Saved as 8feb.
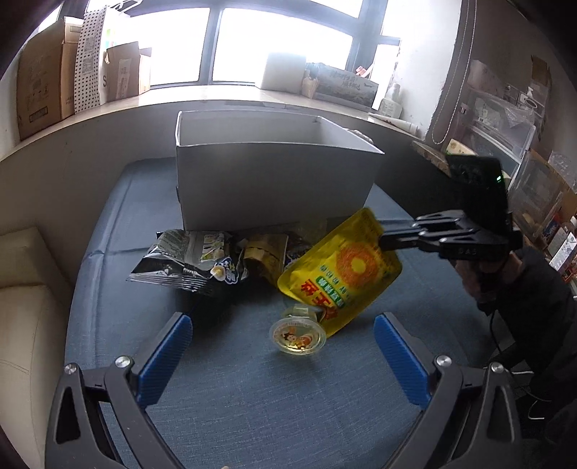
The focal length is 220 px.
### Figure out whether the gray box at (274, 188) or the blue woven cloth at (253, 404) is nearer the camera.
blue woven cloth

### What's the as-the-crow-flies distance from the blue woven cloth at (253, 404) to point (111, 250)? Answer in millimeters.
245

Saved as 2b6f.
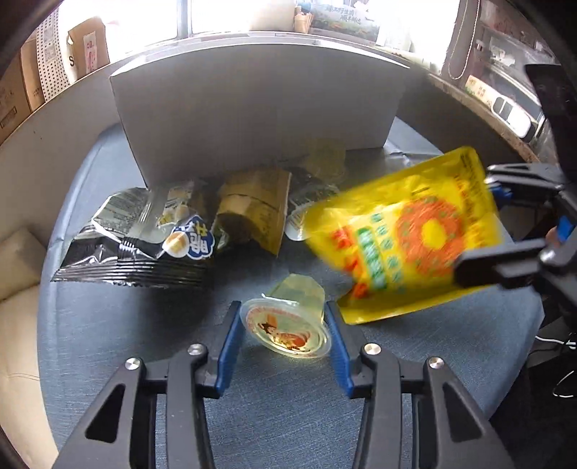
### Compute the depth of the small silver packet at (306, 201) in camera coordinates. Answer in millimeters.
159

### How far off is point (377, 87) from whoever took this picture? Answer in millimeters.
170

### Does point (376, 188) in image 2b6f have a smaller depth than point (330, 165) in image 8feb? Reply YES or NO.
YES

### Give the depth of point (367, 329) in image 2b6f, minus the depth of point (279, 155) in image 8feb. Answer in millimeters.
-103

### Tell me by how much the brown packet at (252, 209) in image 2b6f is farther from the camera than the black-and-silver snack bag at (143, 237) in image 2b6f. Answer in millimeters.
24

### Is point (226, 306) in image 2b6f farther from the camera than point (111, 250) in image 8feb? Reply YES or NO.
NO

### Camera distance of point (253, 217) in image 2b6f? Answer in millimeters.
130

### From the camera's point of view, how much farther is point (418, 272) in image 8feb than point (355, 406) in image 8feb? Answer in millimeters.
142

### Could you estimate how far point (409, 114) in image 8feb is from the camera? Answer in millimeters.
650

